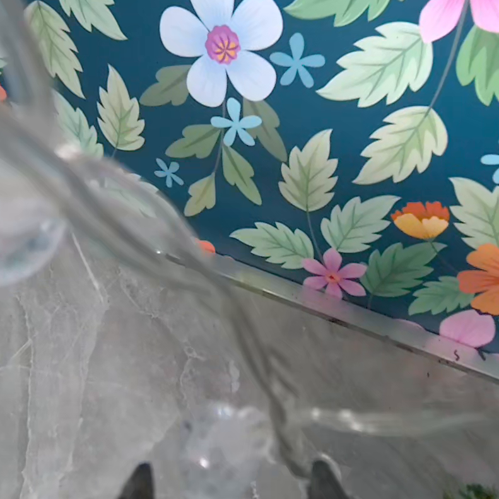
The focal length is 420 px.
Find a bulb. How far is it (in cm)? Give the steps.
Pixel: (227, 443)
Edges: (182, 450), (261, 461)
Apparent span = sqrt((261 - 182)**2 + (461 - 450)**2) = 80 px
Real span ~ 5.5 cm
Distance from the camera = focal length * real span / apparent span = 420 * 5.5 / 80 = 28.9 cm
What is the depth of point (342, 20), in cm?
25.0
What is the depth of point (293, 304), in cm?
38.4
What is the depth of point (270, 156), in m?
0.33
